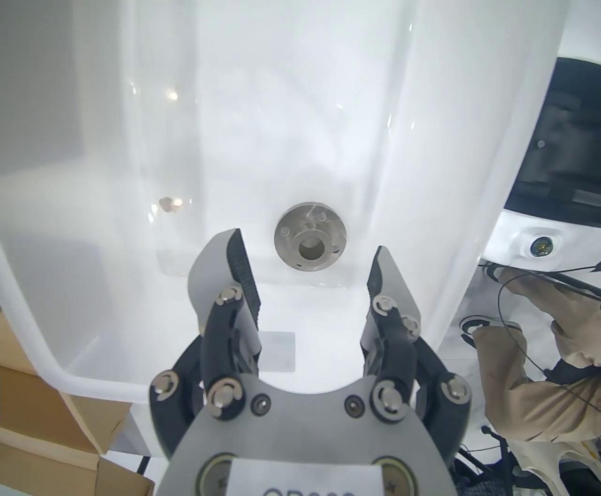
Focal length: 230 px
(1) How wide should I open the fingers to get around the round grey flange at 310,238?
Solution: 50 mm
(2) What's the camera depth reading for the round grey flange at 310,238?
Solution: 158 mm
